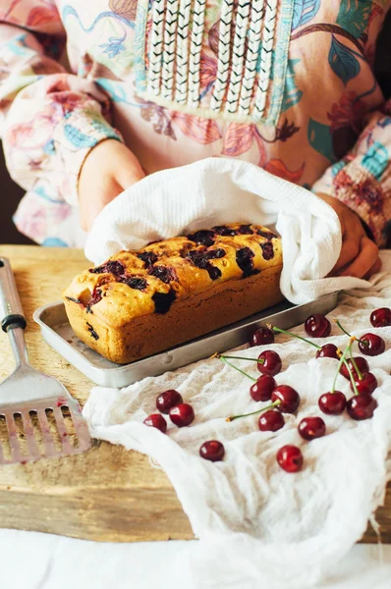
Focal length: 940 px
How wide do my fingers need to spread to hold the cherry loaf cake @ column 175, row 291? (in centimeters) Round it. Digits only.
10
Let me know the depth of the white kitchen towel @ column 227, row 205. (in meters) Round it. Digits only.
0.97
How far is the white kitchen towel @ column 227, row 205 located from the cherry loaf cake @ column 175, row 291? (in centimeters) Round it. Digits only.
14
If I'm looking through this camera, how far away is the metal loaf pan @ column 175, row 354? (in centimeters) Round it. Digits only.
85
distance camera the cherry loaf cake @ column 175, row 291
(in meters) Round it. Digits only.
0.88
